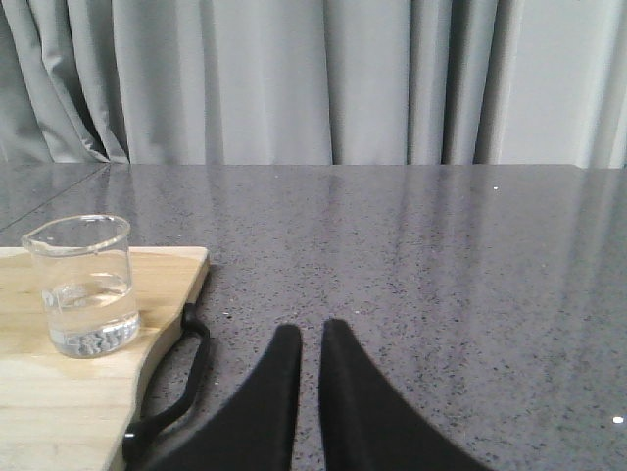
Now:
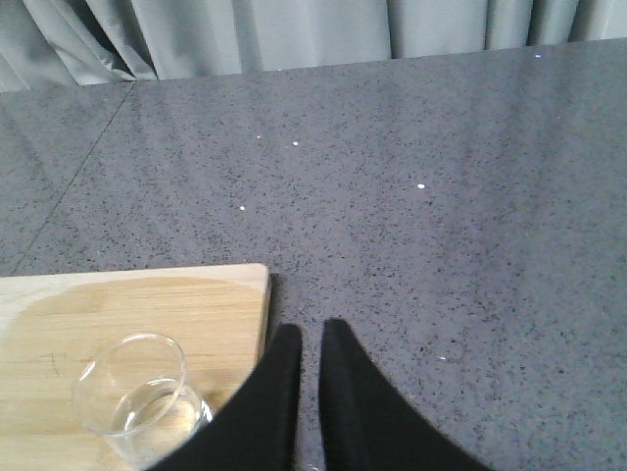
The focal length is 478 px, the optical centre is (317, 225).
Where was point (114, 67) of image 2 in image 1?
[92, 148]
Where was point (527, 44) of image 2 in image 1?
[442, 163]
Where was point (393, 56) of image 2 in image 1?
[334, 163]
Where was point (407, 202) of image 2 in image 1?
[336, 232]
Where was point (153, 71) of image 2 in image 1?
[126, 155]
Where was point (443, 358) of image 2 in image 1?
[357, 312]
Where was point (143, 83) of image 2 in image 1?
[115, 165]
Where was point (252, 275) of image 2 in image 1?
[193, 252]
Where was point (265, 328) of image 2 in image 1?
[199, 287]
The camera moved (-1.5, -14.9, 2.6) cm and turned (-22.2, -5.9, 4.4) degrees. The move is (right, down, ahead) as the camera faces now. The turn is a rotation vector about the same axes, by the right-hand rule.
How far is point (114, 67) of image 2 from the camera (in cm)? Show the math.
Match in image 1: (92, 148)
Lens distortion: small
With the camera's turn undone = (92, 148) rotated by (22.2, 5.9, -4.4) degrees = (110, -38)
Shift in y = -38 - 67 = -105 px
Pixels from centre = -38 - 225 = -263 px
Depth = (focal length * move down - pixels from centre * move ahead) / shift = (478 * (-14.9) - (-263) * 2.6) / (-105) = (-7122.2 - (-683.8)) / (-105) = -6438.4 / (-105) = 61.3 cm
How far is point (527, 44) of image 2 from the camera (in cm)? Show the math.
Match in image 1: (442, 163)
Lens distortion: small
With the camera's turn undone = (442, 163) rotated by (22.2, 5.9, -4.4) degrees = (506, -67)
Shift in y = -67 - 44 = -111 px
Pixels from centre = -67 - 225 = -292 px
Depth = (focal length * move down - pixels from centre * move ahead) / shift = (478 * (-14.9) - (-292) * 2.6) / (-111) = (-7122.2 - (-759.2)) / (-111) = -6363 / (-111) = 57.3 cm
